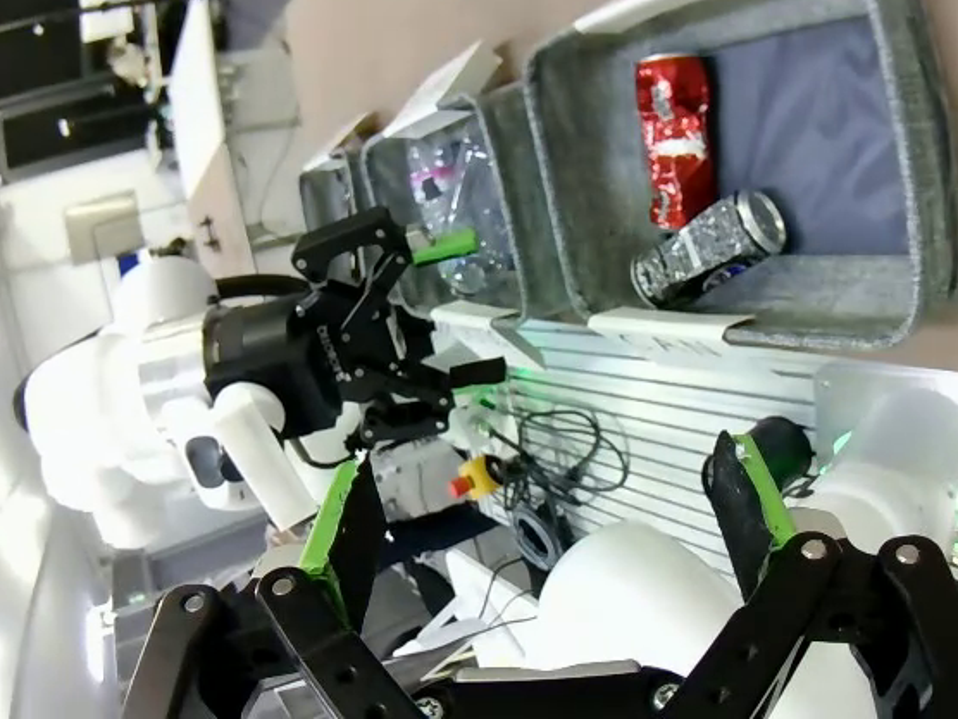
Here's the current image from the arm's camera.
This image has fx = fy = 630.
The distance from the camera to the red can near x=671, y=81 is seventeen inches.
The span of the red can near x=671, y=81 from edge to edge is two inches.
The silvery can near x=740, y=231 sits sixteen inches from the camera.
